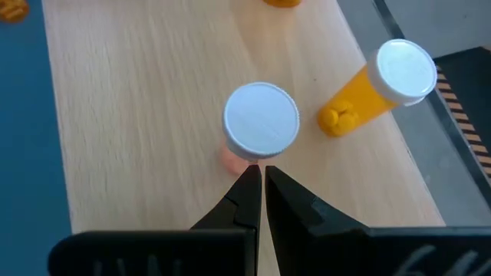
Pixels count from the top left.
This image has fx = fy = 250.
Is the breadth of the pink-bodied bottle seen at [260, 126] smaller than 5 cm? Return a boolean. True
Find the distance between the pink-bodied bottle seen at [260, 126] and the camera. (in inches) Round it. Roughly 3 in.
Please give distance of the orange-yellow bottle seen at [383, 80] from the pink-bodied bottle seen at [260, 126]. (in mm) Roughly 55 mm.
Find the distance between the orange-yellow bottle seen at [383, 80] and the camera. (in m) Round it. 0.10 m.
